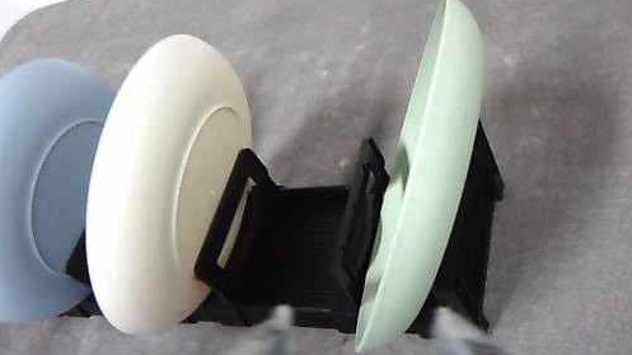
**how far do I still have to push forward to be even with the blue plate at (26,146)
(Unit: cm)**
Roughly 24 cm ahead of the tips.

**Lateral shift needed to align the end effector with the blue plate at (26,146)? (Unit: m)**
It comes to 0.21 m left.

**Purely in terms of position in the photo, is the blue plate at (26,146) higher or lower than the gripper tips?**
The blue plate at (26,146) is higher in the photo.

